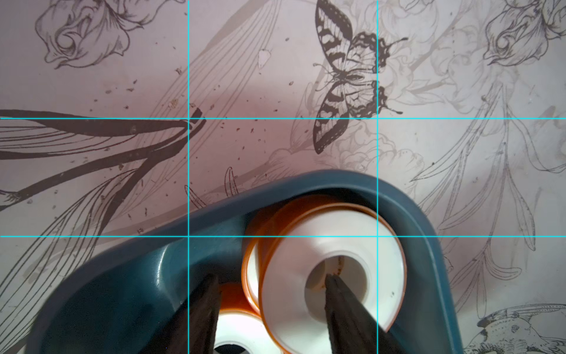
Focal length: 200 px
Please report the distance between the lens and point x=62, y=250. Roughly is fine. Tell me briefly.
I'd estimate 12 centimeters.
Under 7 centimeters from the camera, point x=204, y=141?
No.
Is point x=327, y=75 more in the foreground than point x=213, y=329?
No.
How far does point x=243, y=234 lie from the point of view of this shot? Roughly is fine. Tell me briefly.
Close to 13 centimeters.
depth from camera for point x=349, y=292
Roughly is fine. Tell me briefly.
It's about 8 centimeters away.
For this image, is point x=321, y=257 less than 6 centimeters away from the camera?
No.
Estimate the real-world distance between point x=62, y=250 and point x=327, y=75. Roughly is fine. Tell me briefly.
My estimate is 20 centimeters.
